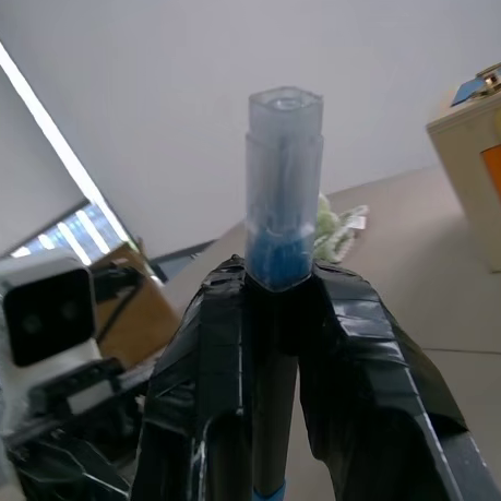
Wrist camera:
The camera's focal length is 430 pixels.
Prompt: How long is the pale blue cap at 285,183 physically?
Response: I'd say 3.4 cm.

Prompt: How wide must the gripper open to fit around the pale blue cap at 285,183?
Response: It's about 1.2 cm across.

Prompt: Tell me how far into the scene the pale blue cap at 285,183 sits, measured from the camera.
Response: I'd say 7.0 cm.

